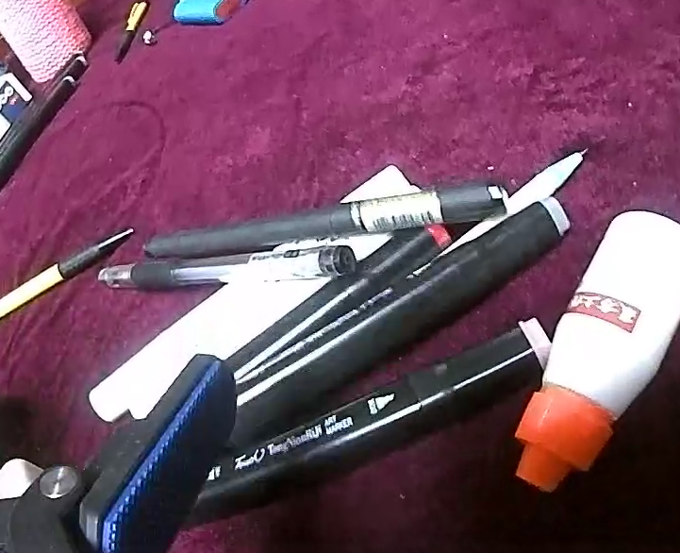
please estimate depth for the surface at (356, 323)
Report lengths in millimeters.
162 millimeters
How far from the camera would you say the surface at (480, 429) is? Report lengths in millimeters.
145 millimeters
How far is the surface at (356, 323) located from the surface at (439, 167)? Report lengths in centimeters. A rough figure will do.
8 centimeters
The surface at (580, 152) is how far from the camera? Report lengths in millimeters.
183 millimeters
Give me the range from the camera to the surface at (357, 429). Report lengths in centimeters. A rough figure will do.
15 centimeters
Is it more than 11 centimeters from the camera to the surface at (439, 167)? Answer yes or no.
yes
